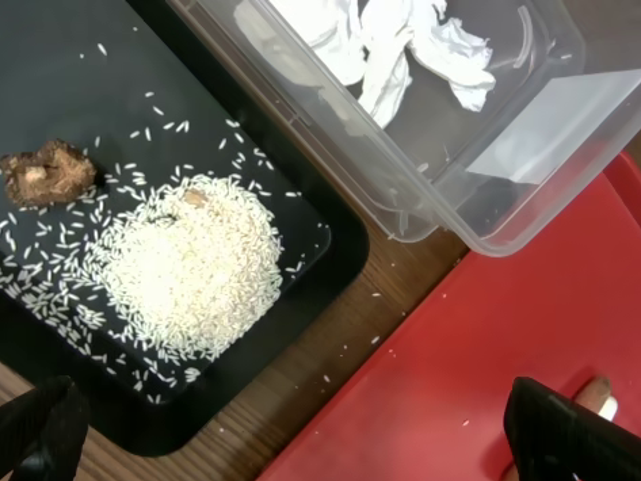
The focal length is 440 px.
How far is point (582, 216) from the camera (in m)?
0.333
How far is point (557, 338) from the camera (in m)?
0.350
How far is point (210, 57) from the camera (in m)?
0.252
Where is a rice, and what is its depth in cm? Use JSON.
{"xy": [194, 264], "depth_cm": 27.1}
